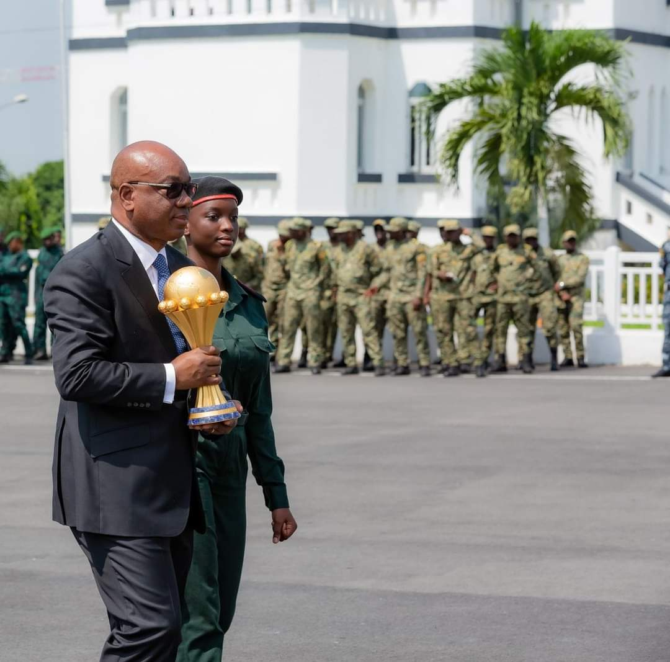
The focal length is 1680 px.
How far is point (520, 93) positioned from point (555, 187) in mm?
2181

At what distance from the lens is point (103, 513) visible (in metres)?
4.91

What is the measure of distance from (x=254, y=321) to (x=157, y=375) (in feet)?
3.61

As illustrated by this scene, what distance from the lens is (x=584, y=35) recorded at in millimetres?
25203

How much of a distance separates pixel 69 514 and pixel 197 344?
25.0 inches

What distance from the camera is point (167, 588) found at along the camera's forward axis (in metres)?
4.95

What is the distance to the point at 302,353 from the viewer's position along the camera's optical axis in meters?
22.9

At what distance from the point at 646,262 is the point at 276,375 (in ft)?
21.2

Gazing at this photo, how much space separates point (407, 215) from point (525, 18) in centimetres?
469

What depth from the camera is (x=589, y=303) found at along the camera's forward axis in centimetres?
2344

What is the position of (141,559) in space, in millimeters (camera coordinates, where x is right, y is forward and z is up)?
(-565, 4918, -669)

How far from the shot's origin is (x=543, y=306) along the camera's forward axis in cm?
2166

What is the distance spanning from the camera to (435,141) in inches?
1314

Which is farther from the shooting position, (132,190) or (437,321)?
(437,321)

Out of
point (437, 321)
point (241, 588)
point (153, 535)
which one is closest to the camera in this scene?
point (153, 535)

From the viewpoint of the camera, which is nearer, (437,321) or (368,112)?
(437,321)

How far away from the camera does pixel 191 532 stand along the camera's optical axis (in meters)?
5.16

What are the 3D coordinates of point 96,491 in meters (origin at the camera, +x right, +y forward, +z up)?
(-0.70, 4.92, -0.47)

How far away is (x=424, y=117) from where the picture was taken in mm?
31438

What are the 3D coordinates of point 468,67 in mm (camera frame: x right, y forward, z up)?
(2544, 32031, 5006)

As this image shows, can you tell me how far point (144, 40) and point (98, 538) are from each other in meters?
29.0

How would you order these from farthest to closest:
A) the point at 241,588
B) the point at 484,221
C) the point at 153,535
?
1. the point at 484,221
2. the point at 241,588
3. the point at 153,535

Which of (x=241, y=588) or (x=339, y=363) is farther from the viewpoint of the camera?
(x=339, y=363)
